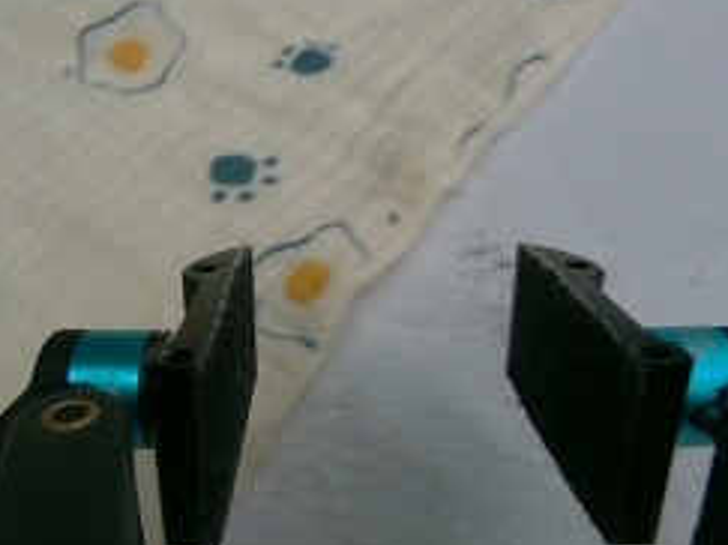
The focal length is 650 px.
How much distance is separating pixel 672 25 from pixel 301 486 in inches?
6.61

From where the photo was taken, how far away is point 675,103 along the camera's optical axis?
0.174 m

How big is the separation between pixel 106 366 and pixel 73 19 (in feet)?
0.489

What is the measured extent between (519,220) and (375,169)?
1.39 inches

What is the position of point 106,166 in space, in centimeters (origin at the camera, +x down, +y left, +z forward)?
(-2.6, 6.2, 15.2)

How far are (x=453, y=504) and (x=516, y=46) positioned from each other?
0.128 m

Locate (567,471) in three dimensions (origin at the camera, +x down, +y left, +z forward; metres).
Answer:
(0.025, -0.026, 0.085)

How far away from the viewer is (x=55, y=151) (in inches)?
6.08

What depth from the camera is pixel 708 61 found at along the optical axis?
18.5cm

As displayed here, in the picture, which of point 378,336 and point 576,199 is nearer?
point 378,336

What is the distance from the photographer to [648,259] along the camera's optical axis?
145mm

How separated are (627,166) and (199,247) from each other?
10.3 cm

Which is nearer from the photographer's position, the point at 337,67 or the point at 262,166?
the point at 262,166

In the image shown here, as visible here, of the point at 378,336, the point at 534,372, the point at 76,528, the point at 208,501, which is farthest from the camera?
the point at 378,336

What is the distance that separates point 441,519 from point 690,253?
0.082 m

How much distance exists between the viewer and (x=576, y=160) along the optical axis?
16.1 centimetres

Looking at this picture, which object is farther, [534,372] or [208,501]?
[534,372]

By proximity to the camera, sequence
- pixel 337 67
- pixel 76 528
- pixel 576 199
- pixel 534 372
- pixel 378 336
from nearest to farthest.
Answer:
pixel 76 528
pixel 534 372
pixel 378 336
pixel 576 199
pixel 337 67

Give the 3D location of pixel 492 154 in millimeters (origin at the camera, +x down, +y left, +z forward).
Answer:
(-29, -31, 161)

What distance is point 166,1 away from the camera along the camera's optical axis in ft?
0.625

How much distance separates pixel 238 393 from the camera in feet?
0.289

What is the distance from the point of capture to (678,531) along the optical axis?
0.113 m

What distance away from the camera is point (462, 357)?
129 mm
